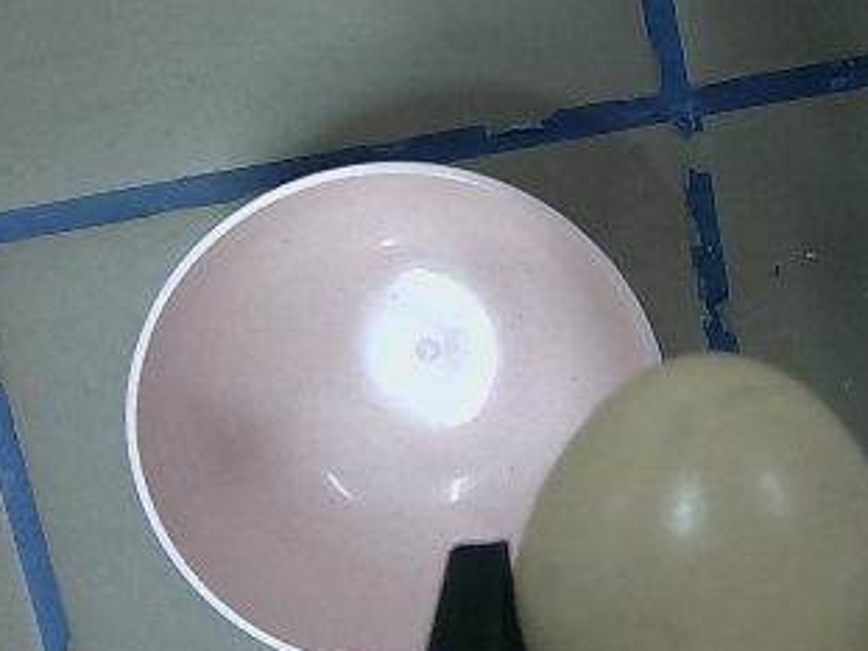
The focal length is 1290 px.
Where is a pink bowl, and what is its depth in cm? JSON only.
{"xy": [375, 356], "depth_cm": 41.1}
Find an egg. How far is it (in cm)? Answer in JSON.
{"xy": [710, 593], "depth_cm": 13.7}
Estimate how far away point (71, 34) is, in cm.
40.0
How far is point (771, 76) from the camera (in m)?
0.408
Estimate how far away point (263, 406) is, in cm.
40.1
